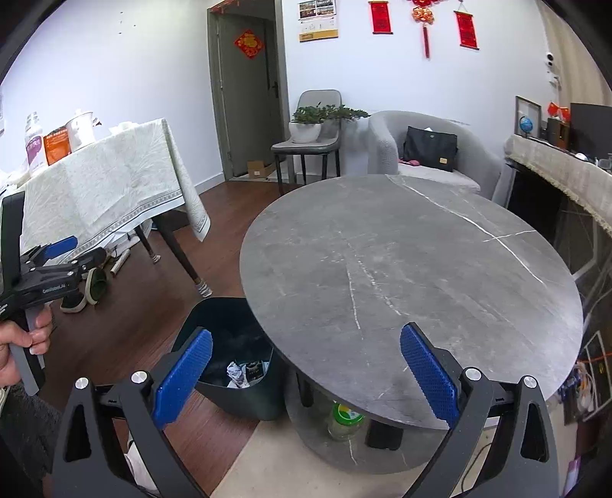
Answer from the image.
i need the depth for the spot at [384, 222]
Report lengths in inches. Roughly is fine. Reply in plain English.
Somewhere near 12 inches.
Need to know if the spot at [288, 341] is further from the camera than the spot at [317, 199]. Write 1 for yes and 0 for no.
0
the depth at the spot at [279, 109] in inches? Roughly is fine. Reply in plain English.
It's 98 inches away.
